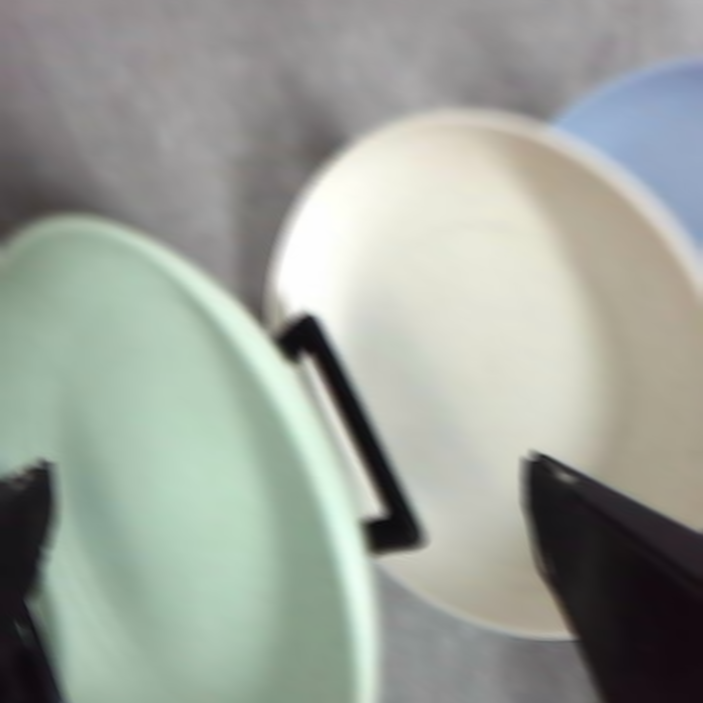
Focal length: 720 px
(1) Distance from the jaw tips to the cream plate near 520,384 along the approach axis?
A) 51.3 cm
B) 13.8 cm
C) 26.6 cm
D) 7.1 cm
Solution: B
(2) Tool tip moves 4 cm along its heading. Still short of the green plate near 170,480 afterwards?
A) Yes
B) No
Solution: A
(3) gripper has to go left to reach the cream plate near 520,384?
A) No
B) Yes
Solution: A
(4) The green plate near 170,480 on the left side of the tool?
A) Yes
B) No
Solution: A
